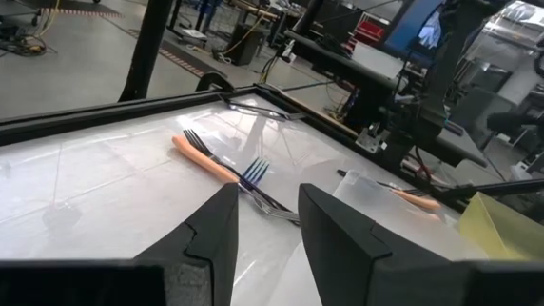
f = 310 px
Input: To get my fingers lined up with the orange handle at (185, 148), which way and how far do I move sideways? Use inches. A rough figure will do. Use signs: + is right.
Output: -3
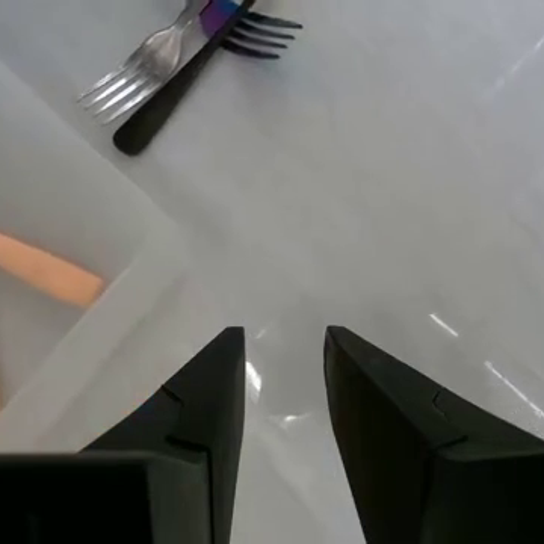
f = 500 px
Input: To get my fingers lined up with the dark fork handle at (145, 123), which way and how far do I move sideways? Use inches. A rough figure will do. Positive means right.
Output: -3
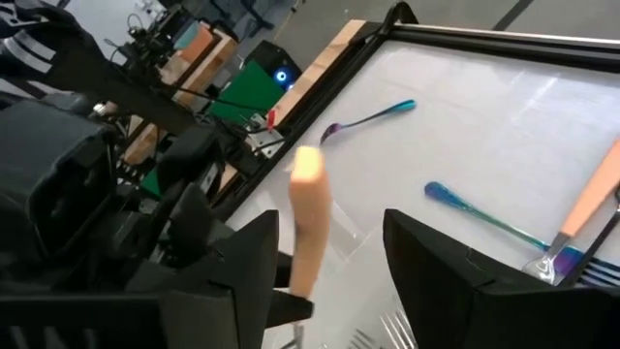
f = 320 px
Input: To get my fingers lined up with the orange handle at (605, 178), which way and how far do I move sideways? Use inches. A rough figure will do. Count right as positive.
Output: 10
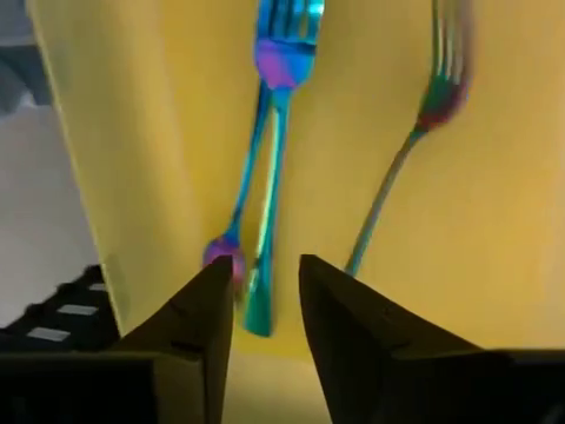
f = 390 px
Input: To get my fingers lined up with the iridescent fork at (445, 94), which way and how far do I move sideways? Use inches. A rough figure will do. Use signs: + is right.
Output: 3
